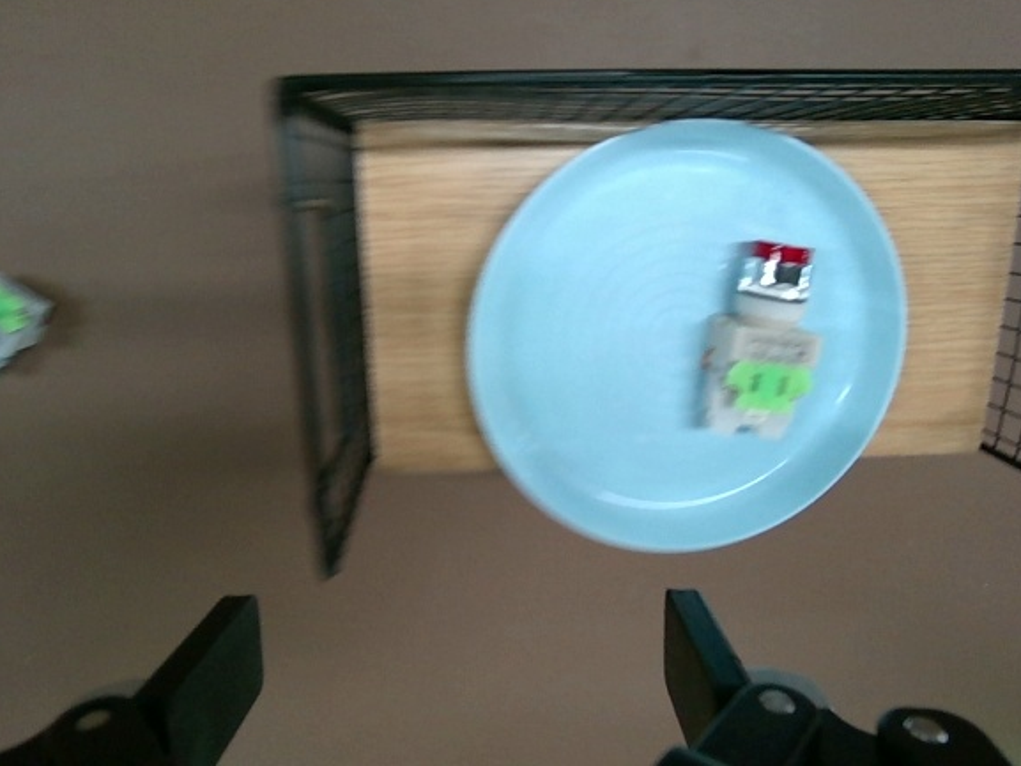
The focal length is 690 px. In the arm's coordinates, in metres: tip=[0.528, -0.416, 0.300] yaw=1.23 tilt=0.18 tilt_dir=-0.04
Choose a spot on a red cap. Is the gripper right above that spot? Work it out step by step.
Red cap: pixel (770, 252)
Going straight down, the gripper lands at: (468, 407)
Offset right in the image ~ 0.128 m
Offset up in the image ~ 0.066 m
Image right, in the arm's axes = (cos(yaw), sin(yaw)) = (cos(1.23), sin(1.23)) = (0.334, 0.942)
Image up, in the arm's axes = (-sin(yaw), cos(yaw)) = (-0.942, 0.334)
Move = offset right * image right + offset up * image up = 0.128 * (0.334, 0.942) + 0.066 * (-0.942, 0.334) = (-0.019, 0.143) m
Goal = tip + move = (0.528, -0.416) + (-0.019, 0.143) = (0.509, -0.273) m
Distance to move = sqrt((-0.019)**2 + 0.143**2) = 0.144 m
Lined up (within 0.02 m)? 0.144 >= 0.02, so no
